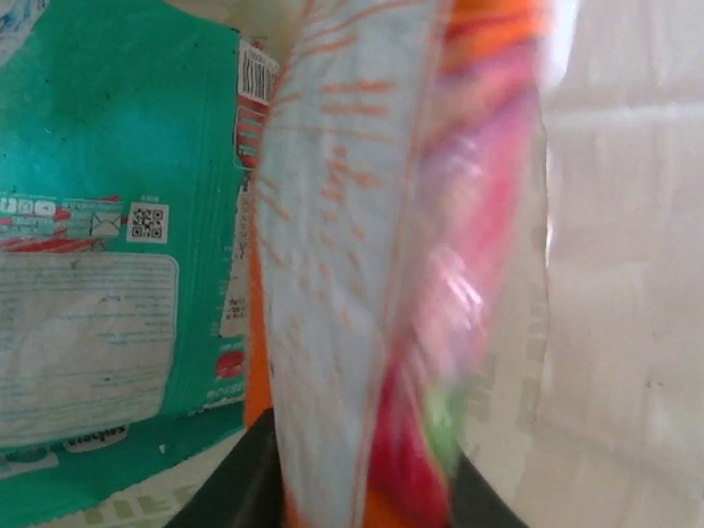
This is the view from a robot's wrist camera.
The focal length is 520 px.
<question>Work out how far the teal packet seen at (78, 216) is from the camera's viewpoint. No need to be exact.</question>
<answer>6 inches.</answer>
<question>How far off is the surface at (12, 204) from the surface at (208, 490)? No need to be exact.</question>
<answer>4 inches.</answer>
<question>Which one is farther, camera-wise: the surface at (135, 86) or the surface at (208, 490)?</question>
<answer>The surface at (135, 86).</answer>
